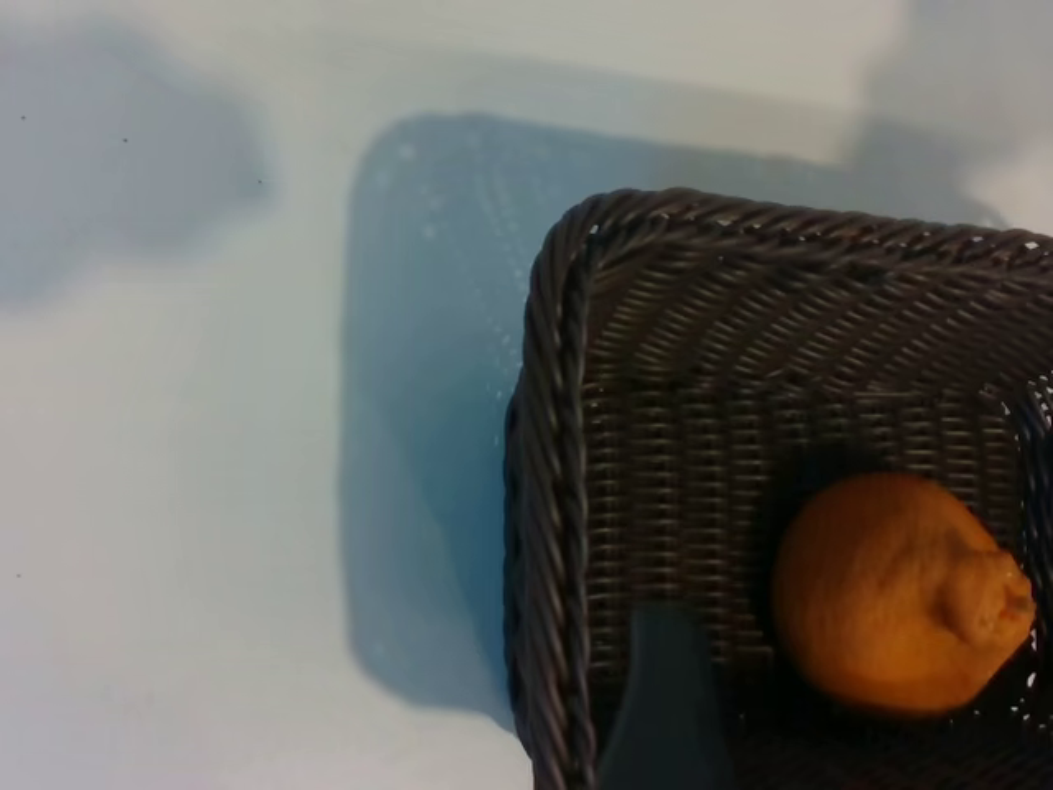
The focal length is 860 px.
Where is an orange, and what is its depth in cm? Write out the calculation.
Position in the image: (900, 608)
Endpoints: (816, 685), (969, 511)
Size in the image = sqrt((969 - 816)**2 + (685 - 511)**2) = 232 px
Physical size ~ 8.0 cm
Distance from the camera = focal length * physical size / size in the image = 860 * 8.0 / 232 = 29.7 cm
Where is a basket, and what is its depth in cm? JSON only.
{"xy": [729, 354], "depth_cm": 30.0}
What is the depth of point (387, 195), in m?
0.296
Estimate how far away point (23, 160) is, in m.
0.256
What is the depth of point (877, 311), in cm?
28.1
